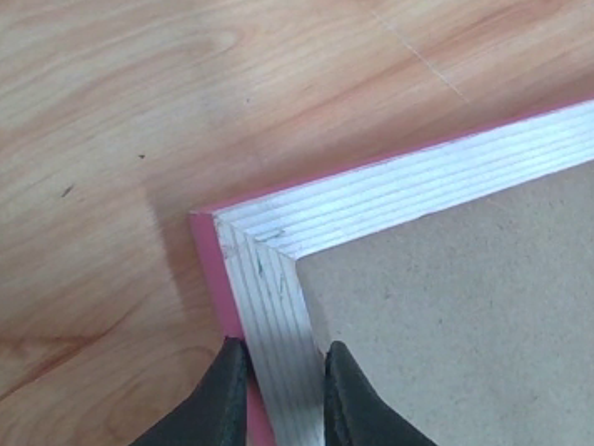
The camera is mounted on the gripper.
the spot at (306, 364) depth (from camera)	149 millimeters
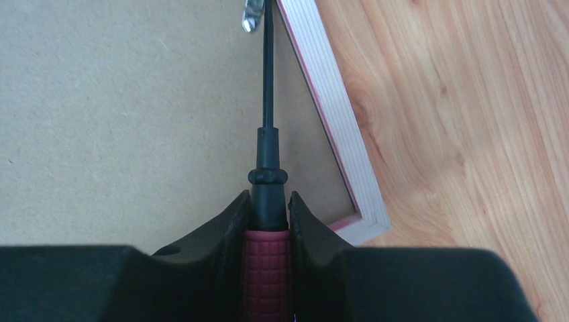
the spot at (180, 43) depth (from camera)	134 millimeters
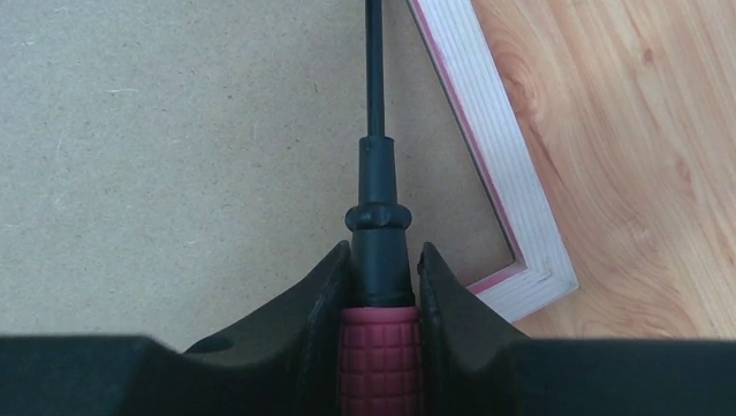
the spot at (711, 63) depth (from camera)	164 millimeters
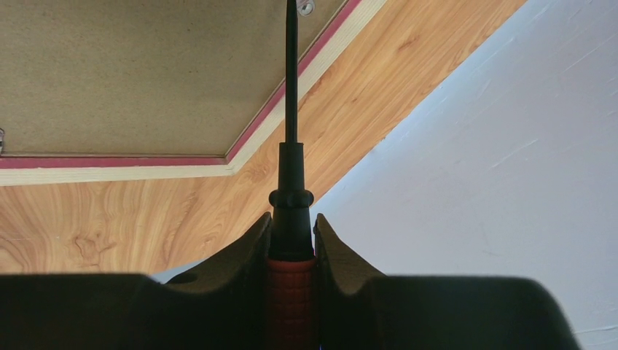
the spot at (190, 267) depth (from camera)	467 millimeters
